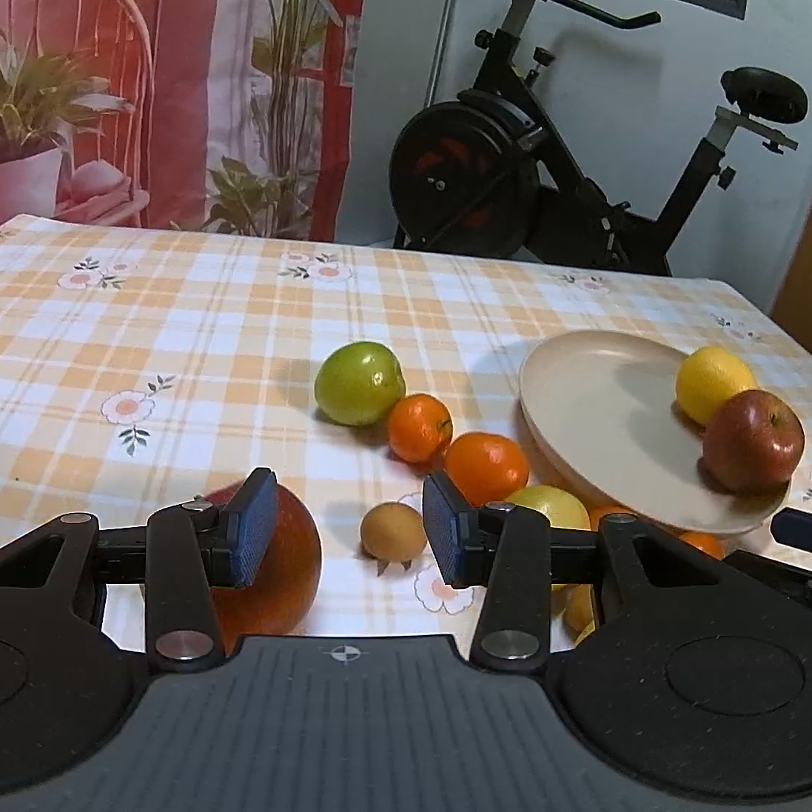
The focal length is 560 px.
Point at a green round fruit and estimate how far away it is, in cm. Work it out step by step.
Pixel: (360, 379)
Edges: (326, 415), (391, 351)
Apparent size = sqrt((391 - 326)^2 + (415 - 351)^2) = 91 px
Real size ≈ 4.8 cm
Depth = focal length * real size / apparent size = 560 * 4.8 / 91 = 29.5 cm
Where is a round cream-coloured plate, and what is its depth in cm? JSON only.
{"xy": [594, 392], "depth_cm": 34.3}
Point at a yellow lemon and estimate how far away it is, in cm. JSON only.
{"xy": [710, 375], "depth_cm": 30.3}
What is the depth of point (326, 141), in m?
1.007
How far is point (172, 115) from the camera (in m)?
0.699
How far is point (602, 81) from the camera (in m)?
1.280
